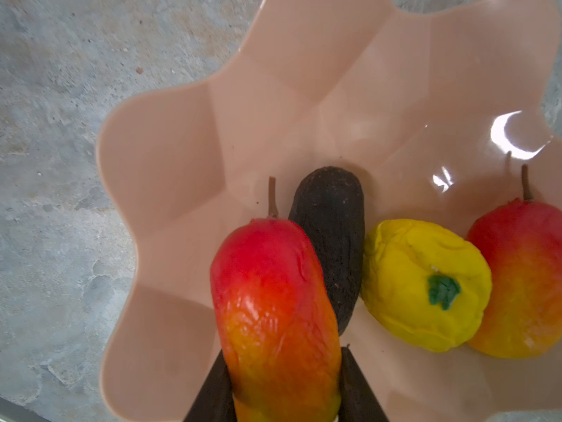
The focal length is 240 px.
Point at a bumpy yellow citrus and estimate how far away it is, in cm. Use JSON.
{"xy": [425, 285], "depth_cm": 11.0}
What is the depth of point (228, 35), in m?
0.147
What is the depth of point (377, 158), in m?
0.148
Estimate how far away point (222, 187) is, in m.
0.138
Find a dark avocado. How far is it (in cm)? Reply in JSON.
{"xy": [327, 208], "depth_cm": 12.1}
